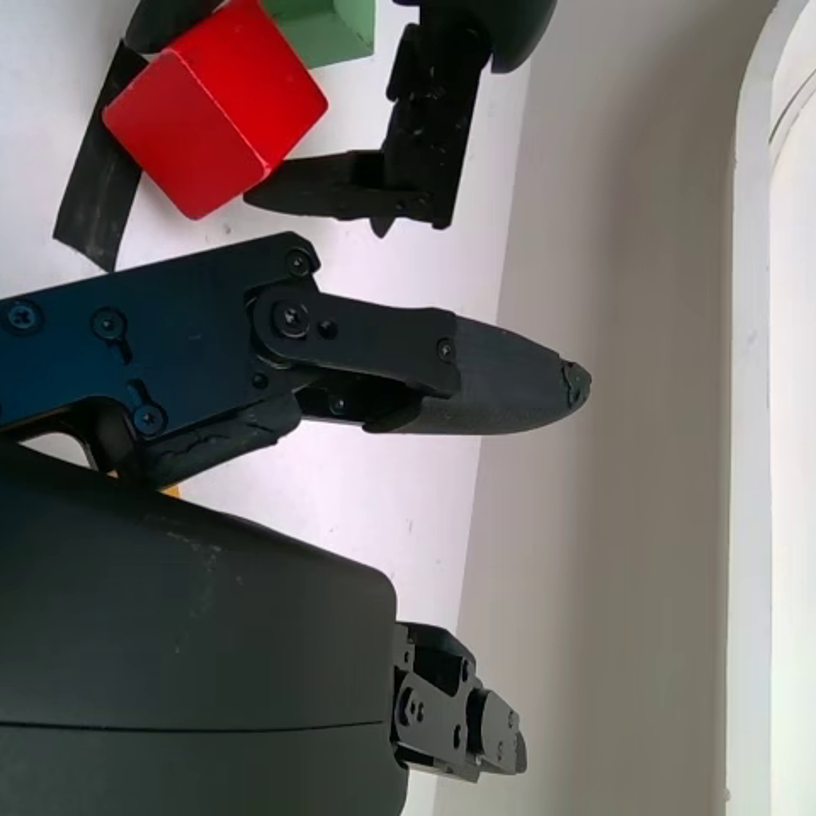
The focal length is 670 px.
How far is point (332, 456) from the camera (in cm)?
41.6
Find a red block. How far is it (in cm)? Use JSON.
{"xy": [213, 114], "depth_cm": 21.4}
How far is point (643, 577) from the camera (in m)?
0.636
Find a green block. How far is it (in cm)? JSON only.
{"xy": [330, 33], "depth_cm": 29.3}
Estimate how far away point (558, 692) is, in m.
0.637
